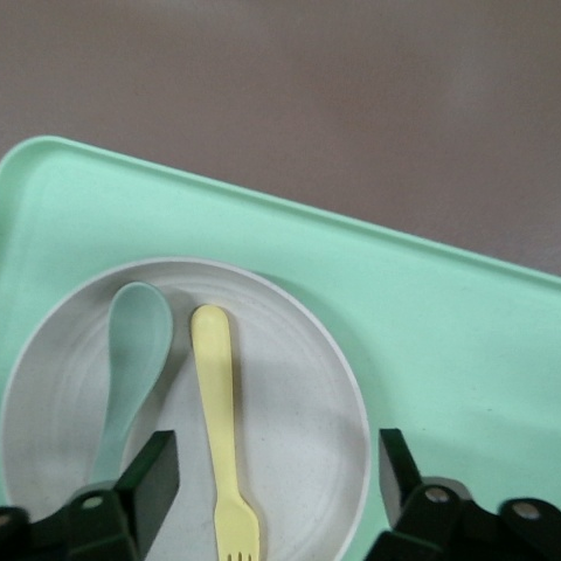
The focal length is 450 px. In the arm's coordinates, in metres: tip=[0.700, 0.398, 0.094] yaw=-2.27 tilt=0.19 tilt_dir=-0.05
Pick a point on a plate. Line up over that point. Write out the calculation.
Plate: at (300, 420)
Where the gripper would land: (305, 395)
Error right in the image ≈ -0.002 m
Error up in the image ≈ -0.013 m
Image right, in the arm's axes = (cos(yaw), sin(yaw)) = (cos(-2.27), sin(-2.27)) = (-0.644, -0.765)
Image up, in the arm's axes = (-sin(yaw), cos(yaw)) = (0.765, -0.644)
Move = error right * image right + error up * image up = -0.002 * (-0.644, -0.765) + (-0.013) * (0.765, -0.644) = (-0.009, 0.010) m
New position = tip + move = (0.700, 0.398) + (-0.009, 0.010) = (0.691, 0.408) m
Distance to move = sqrt((-0.009)^2 + 0.010^2) = 0.013 m
Lined up before moving (within 0.02 m)? 0.013 < 0.02, so yes
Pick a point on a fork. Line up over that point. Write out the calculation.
Fork: at (236, 520)
Where the gripper would land: (305, 395)
Error right in the image ≈ -0.037 m
Error up in the image ≈ -0.068 m
Image right, in the arm's axes = (cos(yaw), sin(yaw)) = (cos(-2.27), sin(-2.27)) = (-0.644, -0.765)
Image up, in the arm's axes = (-sin(yaw), cos(yaw)) = (0.765, -0.644)
Move = error right * image right + error up * image up = -0.037 * (-0.644, -0.765) + (-0.068) * (0.765, -0.644) = (-0.028, 0.072) m
New position = tip + move = (0.700, 0.398) + (-0.028, 0.072) = (0.672, 0.470) m
Distance to move = sqrt((-0.028)^2 + 0.072^2) = 0.077 m
Lined up before moving (within 0.02 m)? 0.077 >= 0.02, so no
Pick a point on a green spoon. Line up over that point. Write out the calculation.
Green spoon: at (139, 321)
Where the gripper would land: (305, 395)
Error right in the image ≈ -0.084 m
Error up in the image ≈ 0.042 m
Image right, in the arm's axes = (cos(yaw), sin(yaw)) = (cos(-2.27), sin(-2.27)) = (-0.644, -0.765)
Image up, in the arm's axes = (-sin(yaw), cos(yaw)) = (0.765, -0.644)
Move = error right * image right + error up * image up = -0.084 * (-0.644, -0.765) + 0.042 * (0.765, -0.644) = (0.086, 0.037) m
New position = tip + move = (0.700, 0.398) + (0.086, 0.037) = (0.786, 0.435) m
Distance to move = sqrt(0.086^2 + 0.037^2) = 0.094 m
Lined up before moving (within 0.02 m)? 0.094 >= 0.02, so no
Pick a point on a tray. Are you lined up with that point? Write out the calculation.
Tray: at (517, 374)
Where the gripper would land: (305, 395)
Error right in the image ≈ 0.115 m
Error up in the image ≈ 0.011 m
Image right, in the arm's axes = (cos(yaw), sin(yaw)) = (cos(-2.27), sin(-2.27)) = (-0.644, -0.765)
Image up, in the arm's axes = (-sin(yaw), cos(yaw)) = (0.765, -0.644)
Move = error right * image right + error up * image up = 0.115 * (-0.644, -0.765) + 0.011 * (0.765, -0.644) = (-0.066, -0.095) m
New position = tip + move = (0.700, 0.398) + (-0.066, -0.095) = (0.634, 0.303) m
Distance to move = sqrt((-0.066)^2 + (-0.095)^2) = 0.116 m
Lined up (within 0.02 m)? 0.116 >= 0.02, so no
